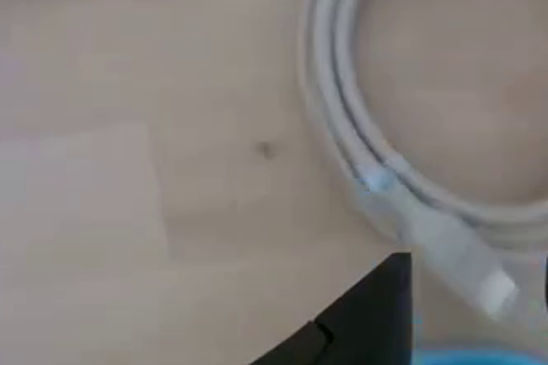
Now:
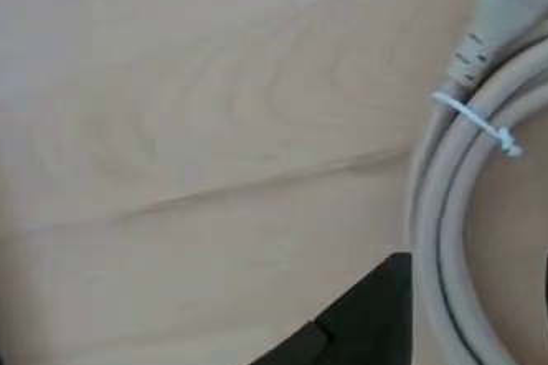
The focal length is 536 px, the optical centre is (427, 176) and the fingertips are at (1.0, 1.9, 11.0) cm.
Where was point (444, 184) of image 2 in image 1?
out of view
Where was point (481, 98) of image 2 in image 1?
out of view
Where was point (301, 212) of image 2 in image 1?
[190, 13]
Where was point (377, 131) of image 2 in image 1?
out of view
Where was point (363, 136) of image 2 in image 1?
out of view
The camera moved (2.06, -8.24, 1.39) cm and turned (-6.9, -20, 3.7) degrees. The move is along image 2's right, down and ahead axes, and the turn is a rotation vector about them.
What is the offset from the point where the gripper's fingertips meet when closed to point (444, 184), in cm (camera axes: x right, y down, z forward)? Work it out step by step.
Match in image 1: out of view, so can't triangulate
Estimated depth ≈ 14.9 cm
Right of the camera = (x - centre x) · depth / focal length = (444 - 427) · 14.9 / 536 = 0.5 cm
Down from the camera = (y - centre y) · depth / focal length = (184 - 176) · 14.9 / 536 = 0.2 cm
Offset = (right, down, depth) - fingertips = (0.5, 0.2, 14.9) - (1.0, 1.9, 11.0) = (-0.5, -1.7, 3.9) cm
Would closing now pinch that exact spot? no
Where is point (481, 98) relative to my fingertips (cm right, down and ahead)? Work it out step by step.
Match in image 1: out of view, so can't triangulate
Estimated depth ≈ 14.4 cm
Right of the camera = (x - centre x) · depth / focal length = (481 - 427) · 14.4 / 536 = 1.5 cm
Down from the camera = (y - centre y) · depth / focal length = (98 - 176) · 14.4 / 536 = -2.1 cm
Offset = (right, down, depth) - fingertips = (1.5, -2.1, 14.4) - (1.0, 1.9, 11.0) = (0.5, -4.0, 3.4) cm
Would closing now pinch that exact spot? no
